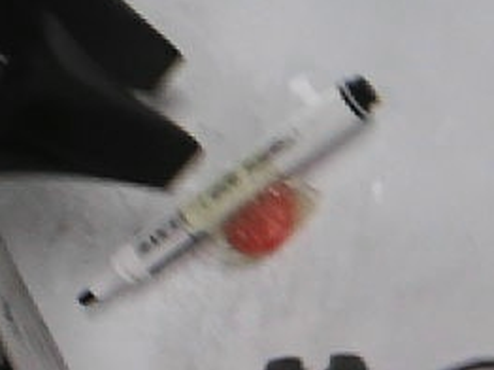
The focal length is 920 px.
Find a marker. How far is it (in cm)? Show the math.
Location: (342, 106)
Endpoints: (78, 299), (372, 88)
Size in pixels = √((372 − 78)² + (299 − 88)²) = 362 px
Physical size ≈ 14.4 cm
Depth = focal length × physical size ÷ size in pixels = 920 × 14.4 ÷ 362 = 36.6 cm
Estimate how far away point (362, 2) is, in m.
0.351
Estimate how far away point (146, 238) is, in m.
0.355
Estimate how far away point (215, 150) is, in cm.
36.5
